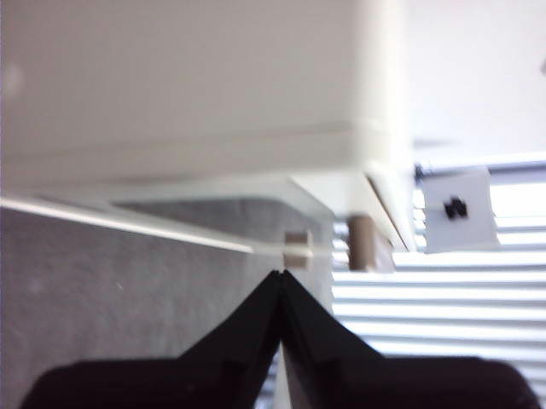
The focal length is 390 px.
* **greater camera distance (point (299, 299), point (457, 365)):** Point (299, 299).
* **which nearer point (87, 291) or point (12, 164):** Point (12, 164).
* **farthest of point (299, 292) and point (44, 14):** Point (44, 14).
* **real distance point (12, 164) to point (457, 365):** 149 mm.
